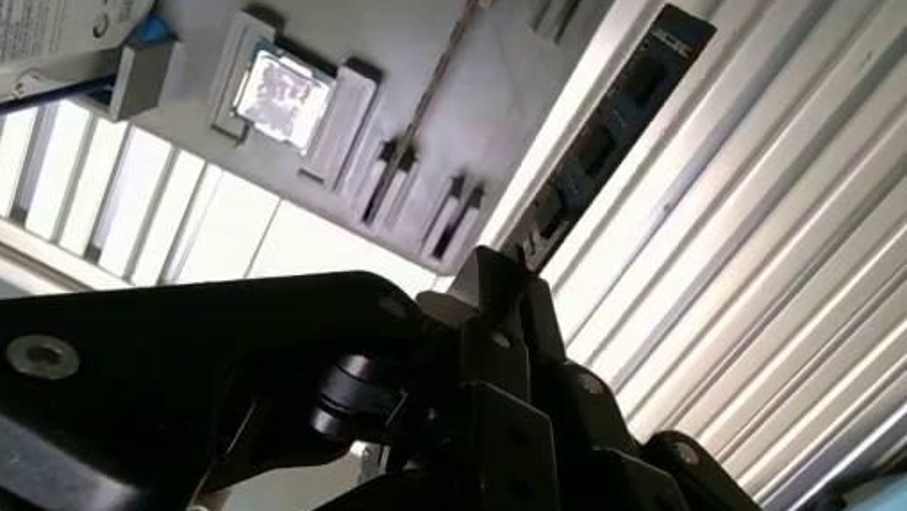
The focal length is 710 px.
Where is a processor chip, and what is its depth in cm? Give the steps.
Pixel: (282, 99)
Edges: (245, 79), (322, 117)
Apparent size = sqrt((322 - 245)**2 + (117 - 79)**2) = 86 px
Actual size ~ 3.6 cm
Distance = focal length * actual size / apparent size = 710 * 3.6 / 86 = 29.7 cm
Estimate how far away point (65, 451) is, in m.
0.065
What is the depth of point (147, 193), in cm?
35.0
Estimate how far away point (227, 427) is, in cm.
8.7
